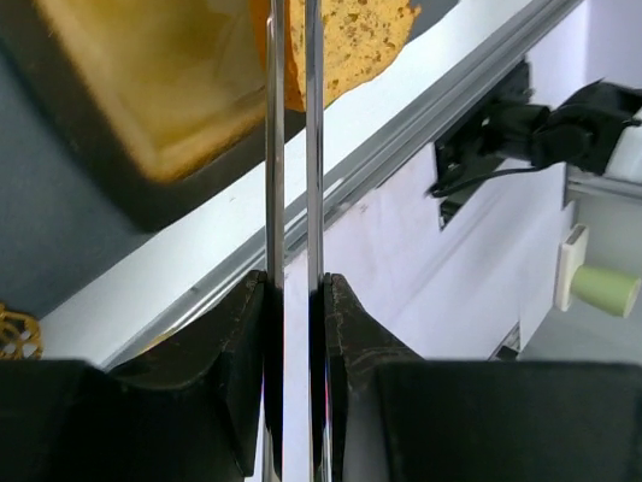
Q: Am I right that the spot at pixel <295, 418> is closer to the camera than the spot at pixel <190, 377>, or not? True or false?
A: False
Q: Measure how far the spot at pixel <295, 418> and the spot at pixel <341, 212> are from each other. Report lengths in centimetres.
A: 19.6 cm
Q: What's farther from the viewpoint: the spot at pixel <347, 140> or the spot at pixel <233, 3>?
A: The spot at pixel <347, 140>
